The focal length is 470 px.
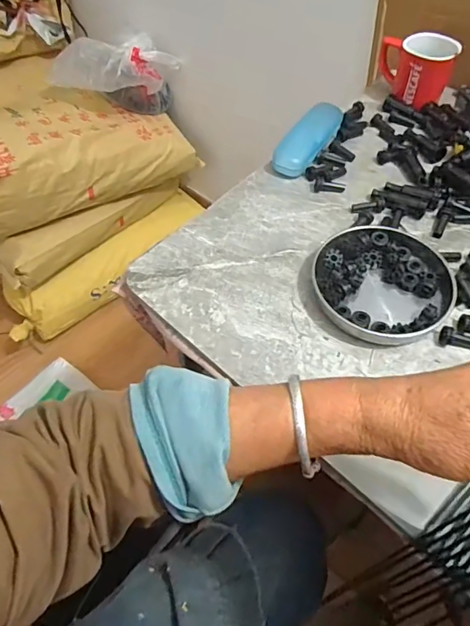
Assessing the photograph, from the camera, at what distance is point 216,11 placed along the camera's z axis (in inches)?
52.36

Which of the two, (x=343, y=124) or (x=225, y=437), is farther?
(x=343, y=124)

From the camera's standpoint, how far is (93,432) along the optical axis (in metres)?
0.291

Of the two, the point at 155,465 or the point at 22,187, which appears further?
the point at 22,187

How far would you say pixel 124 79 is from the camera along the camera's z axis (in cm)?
108.4

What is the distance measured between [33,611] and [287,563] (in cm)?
40.1

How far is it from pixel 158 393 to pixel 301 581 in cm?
42.0

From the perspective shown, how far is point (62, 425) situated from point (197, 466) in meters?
0.086

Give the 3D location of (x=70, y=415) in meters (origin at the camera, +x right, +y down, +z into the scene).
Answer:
(-0.103, 0.063, 0.299)

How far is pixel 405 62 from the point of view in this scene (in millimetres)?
664

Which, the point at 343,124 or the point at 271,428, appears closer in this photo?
the point at 271,428

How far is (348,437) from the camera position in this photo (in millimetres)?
266

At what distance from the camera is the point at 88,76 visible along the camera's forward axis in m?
1.062

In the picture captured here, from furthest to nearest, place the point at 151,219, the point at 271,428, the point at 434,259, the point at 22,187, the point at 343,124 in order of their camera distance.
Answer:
the point at 151,219 > the point at 22,187 > the point at 343,124 > the point at 434,259 > the point at 271,428

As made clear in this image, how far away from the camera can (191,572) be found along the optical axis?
545mm

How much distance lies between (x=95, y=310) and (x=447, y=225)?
1.068 metres

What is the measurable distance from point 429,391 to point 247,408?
98 millimetres

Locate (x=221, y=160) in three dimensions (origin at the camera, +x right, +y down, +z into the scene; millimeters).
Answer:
(-47, -526, 1559)

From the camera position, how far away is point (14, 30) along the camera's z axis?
3.962ft

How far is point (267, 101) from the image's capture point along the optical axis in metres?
1.490

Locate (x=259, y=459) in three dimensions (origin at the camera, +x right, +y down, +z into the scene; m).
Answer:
(0.013, 0.082, 0.284)

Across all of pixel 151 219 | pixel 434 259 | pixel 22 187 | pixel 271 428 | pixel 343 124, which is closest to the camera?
pixel 271 428

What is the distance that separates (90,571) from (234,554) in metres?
0.318
